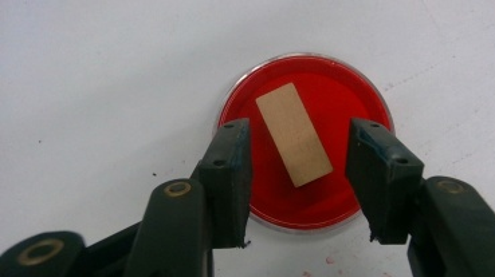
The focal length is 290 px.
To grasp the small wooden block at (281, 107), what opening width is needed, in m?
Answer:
Around 0.016 m, I'd say.
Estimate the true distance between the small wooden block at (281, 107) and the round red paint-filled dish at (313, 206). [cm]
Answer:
Roughly 4.5 cm in a straight line.
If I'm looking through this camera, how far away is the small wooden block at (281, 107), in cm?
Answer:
Roughly 11.4 cm.
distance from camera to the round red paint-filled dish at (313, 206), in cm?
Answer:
Roughly 12.7 cm from the viewpoint.
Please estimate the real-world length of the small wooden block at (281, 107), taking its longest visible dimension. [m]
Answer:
It's 0.039 m long.
